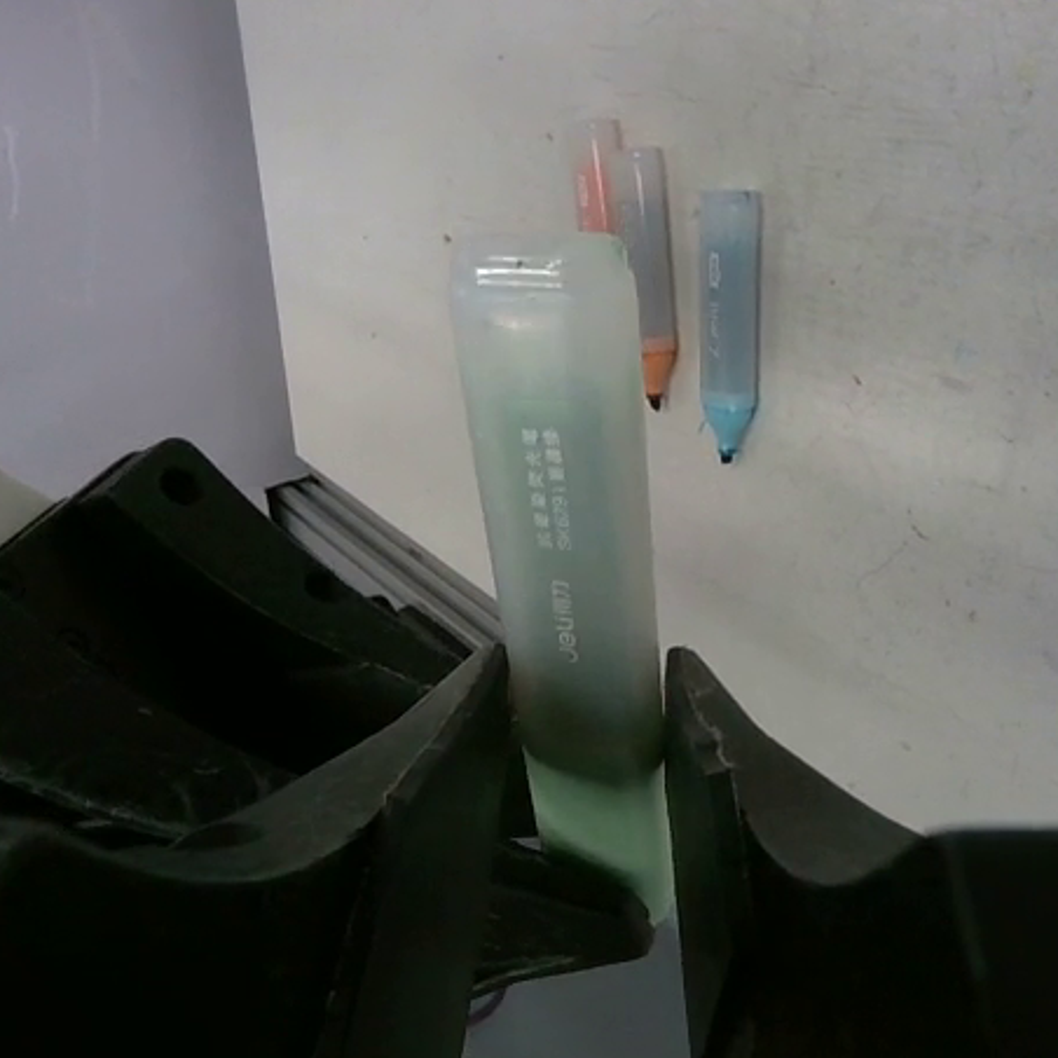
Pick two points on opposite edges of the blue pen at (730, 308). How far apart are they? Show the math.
True span ≈ 10.1 cm
Edges: (730, 190), (730, 462)
Span in pixels = 462 - 190 = 272 px
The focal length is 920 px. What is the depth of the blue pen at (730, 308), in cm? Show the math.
Depth = focal length · true span / span in pixels = 920 · 10.1 / 272 = 34.2 cm
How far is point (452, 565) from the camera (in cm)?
59.7
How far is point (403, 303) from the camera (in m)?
0.546
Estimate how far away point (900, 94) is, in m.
0.277
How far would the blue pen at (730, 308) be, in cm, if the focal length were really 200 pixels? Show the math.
Depth = focal length · true span / span in pixels = 200 · 10.1 / 272 = 7.4 cm
